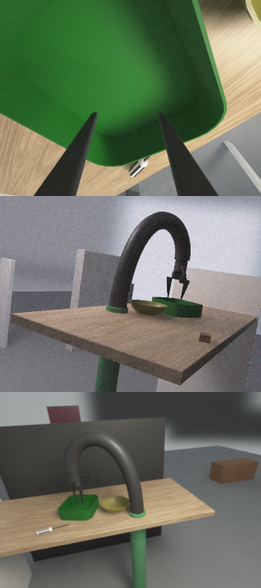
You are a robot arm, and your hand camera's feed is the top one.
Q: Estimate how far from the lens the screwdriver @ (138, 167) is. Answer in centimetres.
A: Around 27.4 centimetres.
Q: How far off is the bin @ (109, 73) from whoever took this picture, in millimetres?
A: That's 158 millimetres.
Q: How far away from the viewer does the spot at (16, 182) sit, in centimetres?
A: The spot at (16, 182) sits about 34.1 centimetres away.
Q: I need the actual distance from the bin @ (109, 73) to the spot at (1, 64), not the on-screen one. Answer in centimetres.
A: They're about 10.9 centimetres apart.
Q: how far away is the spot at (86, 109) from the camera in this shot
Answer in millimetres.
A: It's about 192 millimetres away.
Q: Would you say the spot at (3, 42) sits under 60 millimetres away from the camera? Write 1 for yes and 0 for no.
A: 0
